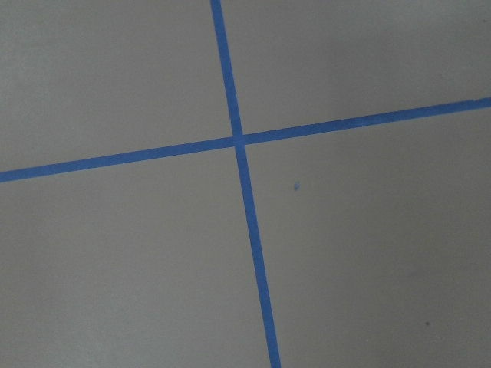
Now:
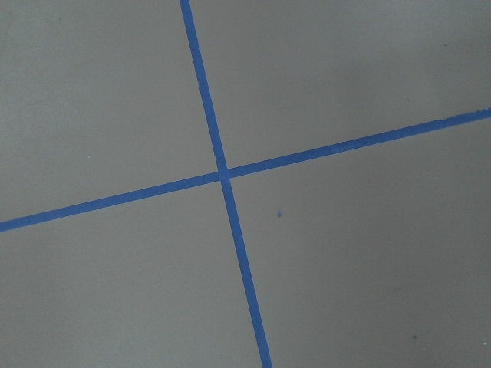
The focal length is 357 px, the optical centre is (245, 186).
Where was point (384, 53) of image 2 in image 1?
[421, 22]
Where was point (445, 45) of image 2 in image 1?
[484, 20]
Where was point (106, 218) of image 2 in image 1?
[106, 179]
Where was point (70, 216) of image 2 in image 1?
[66, 174]
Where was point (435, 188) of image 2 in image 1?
[460, 172]
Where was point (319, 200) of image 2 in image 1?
[339, 175]
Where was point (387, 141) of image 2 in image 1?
[415, 118]
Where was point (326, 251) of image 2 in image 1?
[342, 230]
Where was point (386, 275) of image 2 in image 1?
[402, 259]
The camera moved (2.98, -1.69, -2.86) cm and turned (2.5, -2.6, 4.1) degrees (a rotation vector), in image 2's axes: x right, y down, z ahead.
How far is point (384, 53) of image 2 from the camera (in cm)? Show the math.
In image 1: (421, 22)
Lens distortion: small
Corrected for the turn = (421, 22) rotated by (-2.5, 2.6, -4.1) degrees = (426, 24)
Disparity in x = 426 - 384 = 42 px
Pixels from centre = 426 - 245 = 181 px
Depth = (focal length * move right - pixels from centre * move ahead) / disparity = (357 * 2.98 - 181 * (-2.86)) / 42 = (1063.86 - (-517.66)) / 42 = 1581.52 / 42 = 37.7 cm
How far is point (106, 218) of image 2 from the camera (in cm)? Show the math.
In image 1: (106, 179)
Lens distortion: small
Corrected for the turn = (106, 179) rotated by (-2.5, 2.6, -4.1) degrees = (125, 204)
Disparity in x = 125 - 106 = 19 px
Pixels from centre = 125 - 245 = -120 px
Depth = (focal length * move right - pixels from centre * move ahead) / disparity = (357 * 2.98 - (-120) * (-2.86)) / 19 = (1063.86 - 343.2) / 19 = 720.66 / 19 = 37.9 cm
